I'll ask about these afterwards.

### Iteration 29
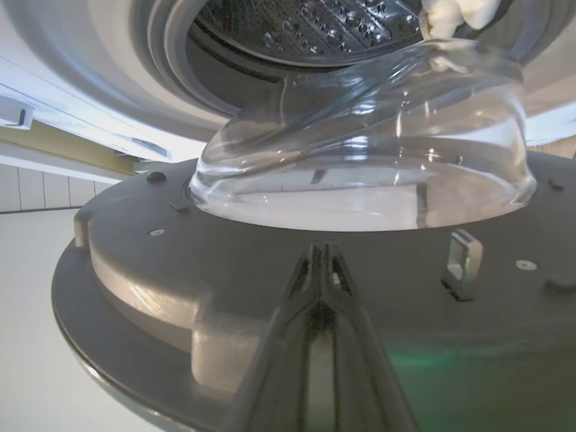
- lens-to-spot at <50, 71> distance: 253 mm
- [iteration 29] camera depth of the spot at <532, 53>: 223 mm

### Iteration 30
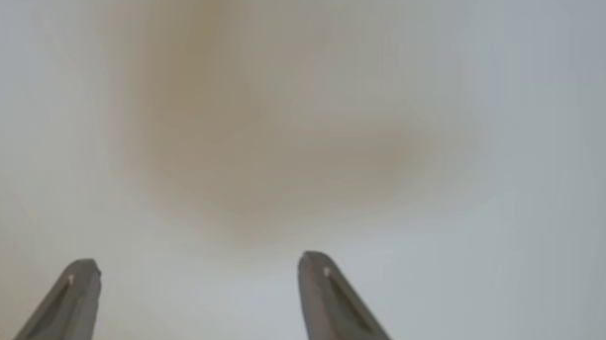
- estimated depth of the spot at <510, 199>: 229 mm
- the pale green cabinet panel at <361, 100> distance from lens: 192 mm

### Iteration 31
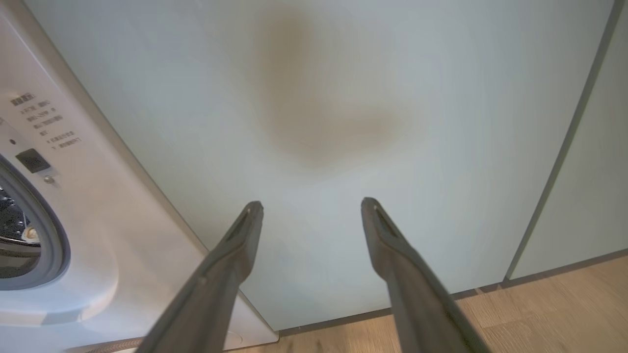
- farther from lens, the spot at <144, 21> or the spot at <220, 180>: The spot at <220, 180>
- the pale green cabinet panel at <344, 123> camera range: 207 mm
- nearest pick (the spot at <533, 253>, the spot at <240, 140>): The spot at <240, 140>
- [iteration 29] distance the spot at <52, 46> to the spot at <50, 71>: 38 mm
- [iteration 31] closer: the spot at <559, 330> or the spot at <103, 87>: The spot at <103, 87>
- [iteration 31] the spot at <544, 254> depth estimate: 376 mm
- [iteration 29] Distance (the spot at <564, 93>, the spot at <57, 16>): 449 mm
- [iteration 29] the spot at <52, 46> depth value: 223 mm
